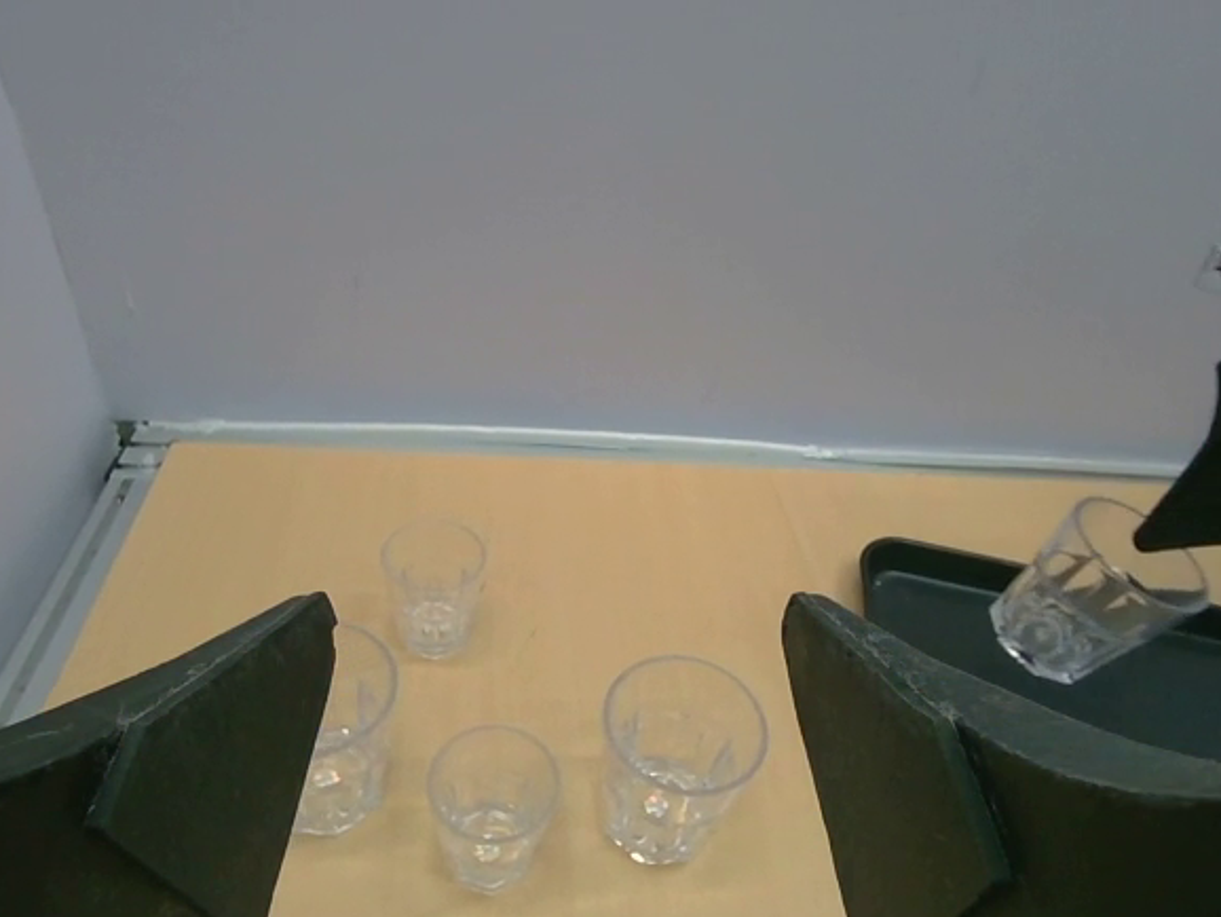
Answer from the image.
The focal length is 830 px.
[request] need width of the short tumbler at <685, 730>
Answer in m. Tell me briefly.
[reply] The real width of the short tumbler at <685, 730> is roughly 0.077 meters.
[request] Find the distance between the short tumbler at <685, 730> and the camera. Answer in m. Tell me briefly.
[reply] The distance between the lens and the short tumbler at <685, 730> is 0.460 meters.
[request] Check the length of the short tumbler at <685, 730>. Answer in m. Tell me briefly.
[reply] The physical length of the short tumbler at <685, 730> comes to roughly 0.109 meters.
